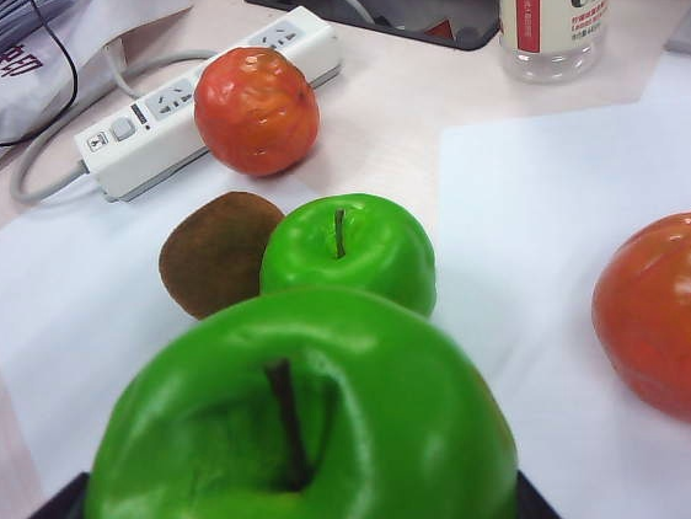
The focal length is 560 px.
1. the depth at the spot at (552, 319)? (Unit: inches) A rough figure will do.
10 inches
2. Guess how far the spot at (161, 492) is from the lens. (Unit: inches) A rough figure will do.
3 inches
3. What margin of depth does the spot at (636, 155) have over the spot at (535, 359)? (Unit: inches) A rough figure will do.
2 inches
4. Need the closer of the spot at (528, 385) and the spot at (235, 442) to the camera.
the spot at (235, 442)
